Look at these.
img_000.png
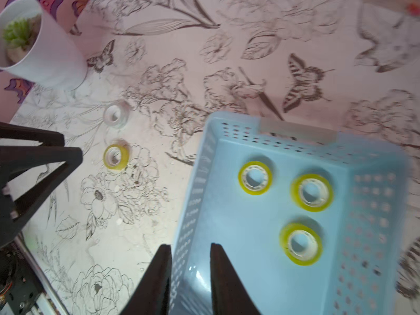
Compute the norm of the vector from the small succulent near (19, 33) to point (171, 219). 41.4 cm
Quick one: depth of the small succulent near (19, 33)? 27.6 cm
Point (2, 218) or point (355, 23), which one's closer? point (2, 218)
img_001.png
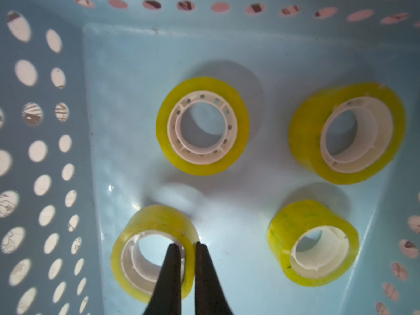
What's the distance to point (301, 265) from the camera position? 12.4 cm
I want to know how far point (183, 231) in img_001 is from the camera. 9.0 cm
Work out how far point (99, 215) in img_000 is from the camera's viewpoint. 32.1 cm
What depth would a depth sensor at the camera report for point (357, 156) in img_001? 10.8 cm
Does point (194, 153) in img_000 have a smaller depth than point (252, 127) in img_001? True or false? false
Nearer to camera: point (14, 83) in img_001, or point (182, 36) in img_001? point (14, 83) in img_001
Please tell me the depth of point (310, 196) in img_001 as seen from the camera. 13.0 cm
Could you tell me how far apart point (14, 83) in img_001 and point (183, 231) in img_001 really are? 9.1 cm
